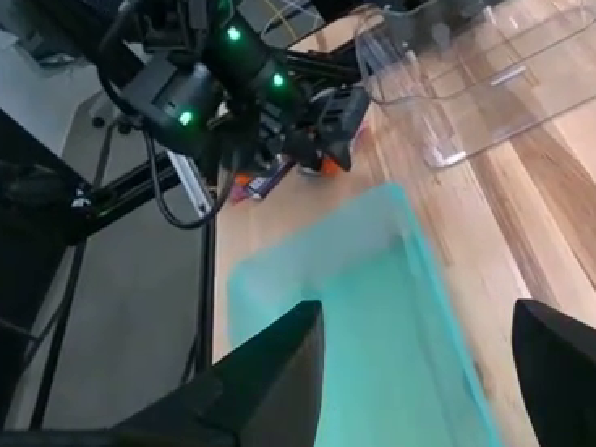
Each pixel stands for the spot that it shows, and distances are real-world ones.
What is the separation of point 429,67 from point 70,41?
0.417 m

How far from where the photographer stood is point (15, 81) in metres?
3.171

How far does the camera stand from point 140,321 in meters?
2.100

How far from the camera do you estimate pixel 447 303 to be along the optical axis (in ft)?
1.413

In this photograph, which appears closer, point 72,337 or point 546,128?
point 546,128

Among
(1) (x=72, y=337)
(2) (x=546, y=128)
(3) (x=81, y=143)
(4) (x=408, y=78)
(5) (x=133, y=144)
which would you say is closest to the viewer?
(2) (x=546, y=128)

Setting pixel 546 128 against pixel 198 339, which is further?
pixel 198 339

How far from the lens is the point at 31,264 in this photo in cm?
258.2

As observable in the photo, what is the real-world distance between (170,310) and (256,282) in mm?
1586

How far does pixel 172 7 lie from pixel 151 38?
0.034 metres

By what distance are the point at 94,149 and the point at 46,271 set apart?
1.100 m

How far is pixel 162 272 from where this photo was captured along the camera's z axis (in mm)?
2197

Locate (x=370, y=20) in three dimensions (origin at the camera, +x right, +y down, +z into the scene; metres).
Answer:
(0.107, -0.298, 0.766)

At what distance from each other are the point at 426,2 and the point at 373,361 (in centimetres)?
44.0

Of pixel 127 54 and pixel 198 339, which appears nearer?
pixel 198 339

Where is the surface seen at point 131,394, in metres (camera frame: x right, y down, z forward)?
(-0.558, 0.586, 1.884)

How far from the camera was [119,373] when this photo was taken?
198.8 cm

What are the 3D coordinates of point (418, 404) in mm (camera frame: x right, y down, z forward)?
(94, 140, 396)

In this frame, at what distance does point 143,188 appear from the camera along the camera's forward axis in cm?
83.0

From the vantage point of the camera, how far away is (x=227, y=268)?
626mm

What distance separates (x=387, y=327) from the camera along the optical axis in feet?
1.486

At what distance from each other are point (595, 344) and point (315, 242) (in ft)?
1.391

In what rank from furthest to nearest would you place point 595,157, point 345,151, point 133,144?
point 133,144 → point 345,151 → point 595,157
